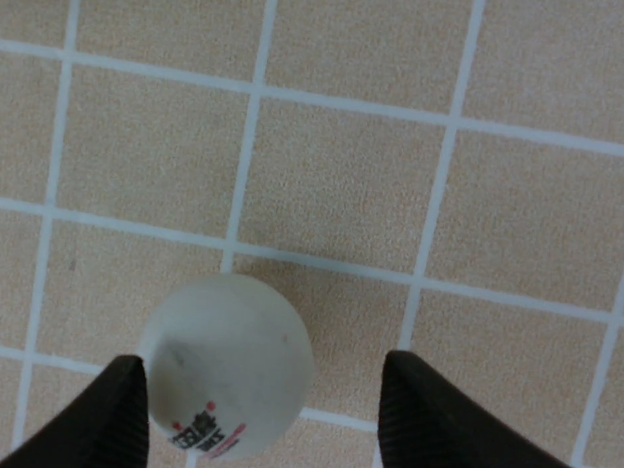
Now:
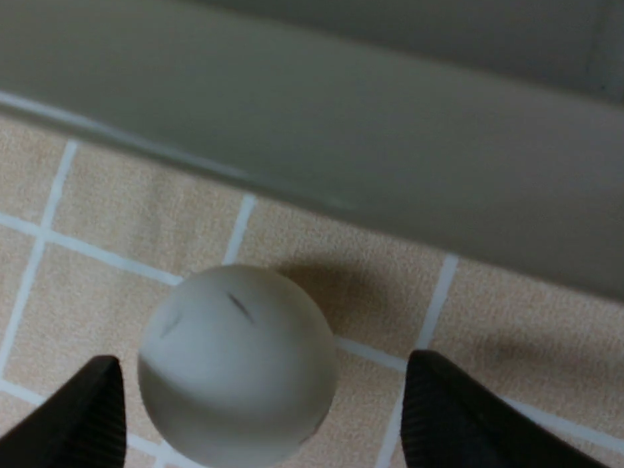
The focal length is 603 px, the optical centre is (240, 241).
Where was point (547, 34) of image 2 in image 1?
out of view
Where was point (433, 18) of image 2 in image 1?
out of view
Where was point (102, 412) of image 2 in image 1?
on the gripper
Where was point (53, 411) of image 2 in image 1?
on the gripper
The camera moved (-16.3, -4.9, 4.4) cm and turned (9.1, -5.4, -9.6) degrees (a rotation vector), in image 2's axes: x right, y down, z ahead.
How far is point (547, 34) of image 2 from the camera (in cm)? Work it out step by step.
Same point in image 1: out of view, so can't triangulate
Estimated depth: about 12.9 cm
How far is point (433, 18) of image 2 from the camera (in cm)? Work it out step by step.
Same point in image 1: out of view, so can't triangulate
Estimated depth: about 13.4 cm
